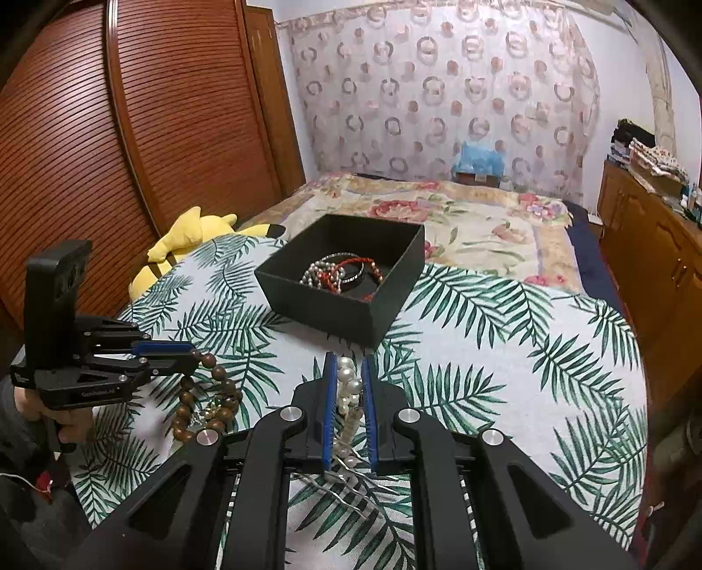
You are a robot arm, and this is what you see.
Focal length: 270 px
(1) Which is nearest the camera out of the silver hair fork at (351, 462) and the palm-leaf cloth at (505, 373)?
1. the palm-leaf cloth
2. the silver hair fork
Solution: 2
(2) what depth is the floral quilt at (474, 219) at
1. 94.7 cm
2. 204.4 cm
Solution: 1
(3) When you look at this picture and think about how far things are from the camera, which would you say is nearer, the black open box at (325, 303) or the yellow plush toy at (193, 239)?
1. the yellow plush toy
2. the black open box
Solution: 2
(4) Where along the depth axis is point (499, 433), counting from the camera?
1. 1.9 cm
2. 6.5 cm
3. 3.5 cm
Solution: 2
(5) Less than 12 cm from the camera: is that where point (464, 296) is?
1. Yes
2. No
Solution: 2
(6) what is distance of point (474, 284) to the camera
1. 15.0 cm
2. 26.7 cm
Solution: 2
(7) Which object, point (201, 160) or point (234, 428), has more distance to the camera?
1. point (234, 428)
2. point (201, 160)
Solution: 2
